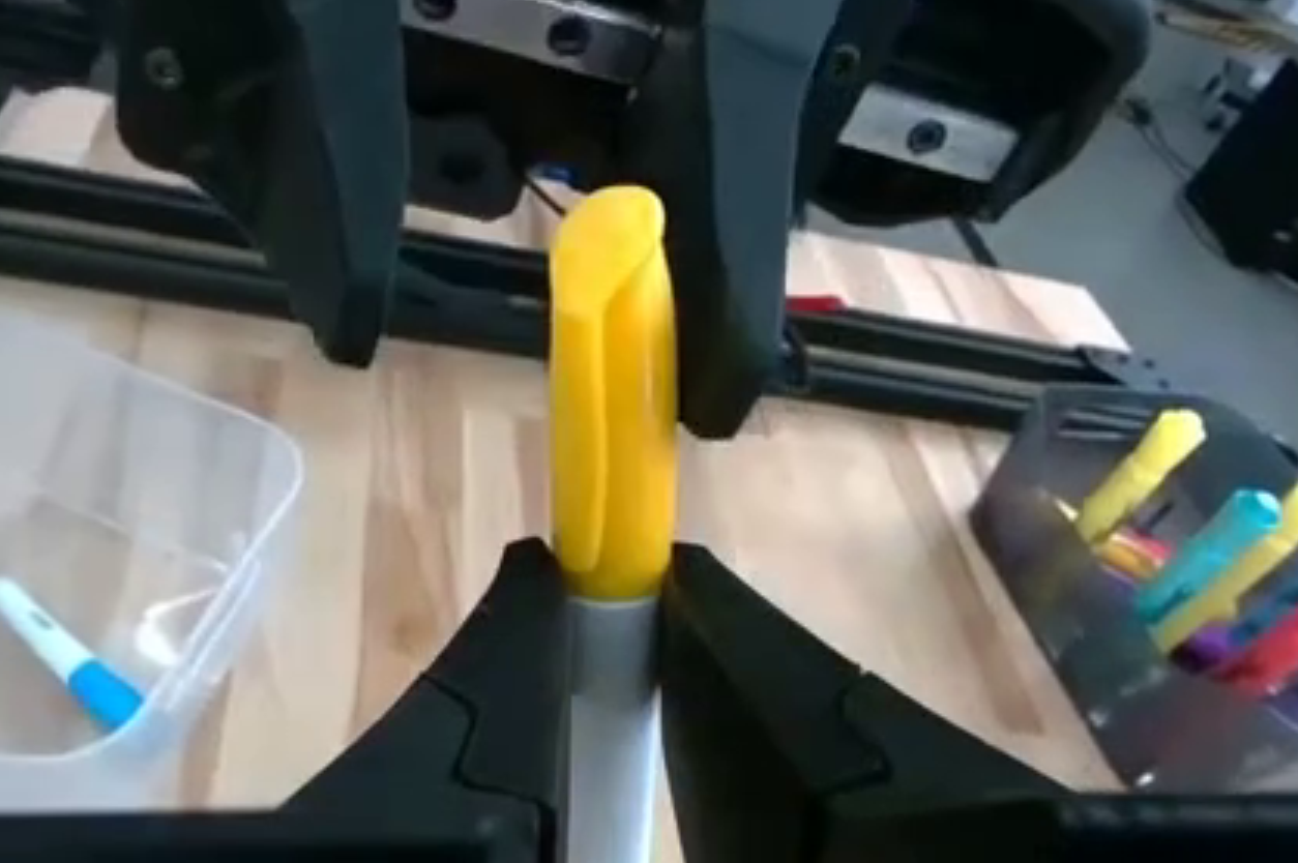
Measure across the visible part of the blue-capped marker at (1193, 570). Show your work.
Physical span ≈ 7.5 cm
Opposite edges: (1145, 620), (1270, 494)
Span in the image = √((1270 − 1145)² + (620 − 494)²) = 177 px
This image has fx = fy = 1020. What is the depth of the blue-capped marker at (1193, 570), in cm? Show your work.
Depth = focal length × physical span ÷ span in the image = 1020 × 7.5 ÷ 177 = 43.2 cm
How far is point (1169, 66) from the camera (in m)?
4.111
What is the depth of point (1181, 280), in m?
2.888
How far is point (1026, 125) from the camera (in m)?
0.161
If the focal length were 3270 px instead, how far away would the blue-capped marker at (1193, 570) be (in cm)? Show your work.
Depth = focal length × physical span ÷ span in the image = 3270 × 7.5 ÷ 177 = 138.6 cm
